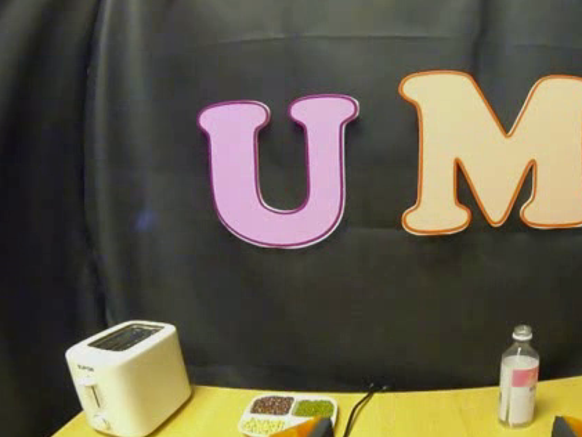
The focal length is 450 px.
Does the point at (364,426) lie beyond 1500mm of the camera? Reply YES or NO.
NO

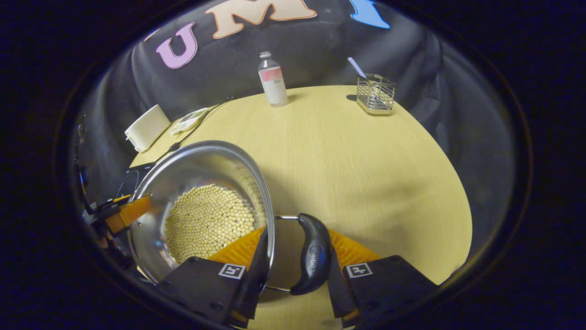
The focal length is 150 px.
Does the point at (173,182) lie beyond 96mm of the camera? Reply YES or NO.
YES

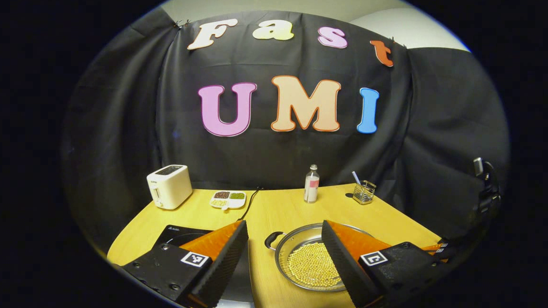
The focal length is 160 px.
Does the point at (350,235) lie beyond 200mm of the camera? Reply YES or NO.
NO

